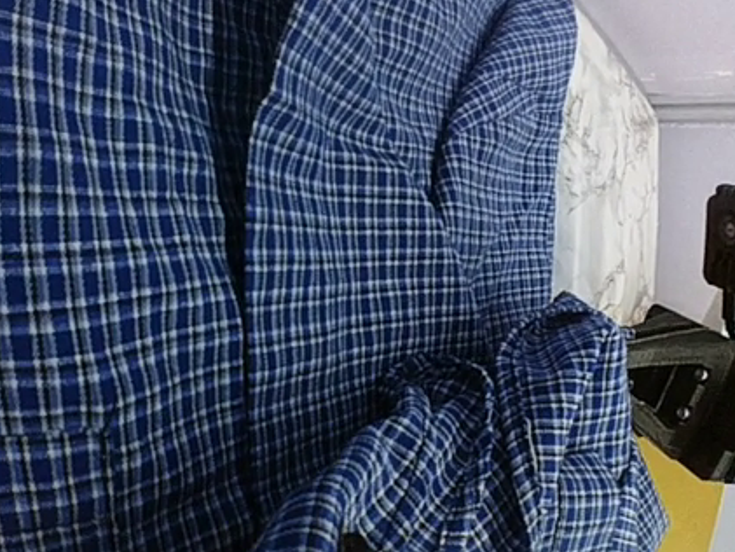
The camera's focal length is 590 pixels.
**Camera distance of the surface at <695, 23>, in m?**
Approximately 0.423 m

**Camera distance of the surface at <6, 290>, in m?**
Approximately 0.091 m

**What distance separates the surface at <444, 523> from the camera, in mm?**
Approximately 138 mm

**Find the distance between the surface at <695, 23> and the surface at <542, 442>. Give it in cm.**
Approximately 44.6 cm

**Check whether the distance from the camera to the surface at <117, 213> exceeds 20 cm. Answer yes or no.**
No

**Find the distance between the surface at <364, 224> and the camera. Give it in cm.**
Approximately 17.3 cm

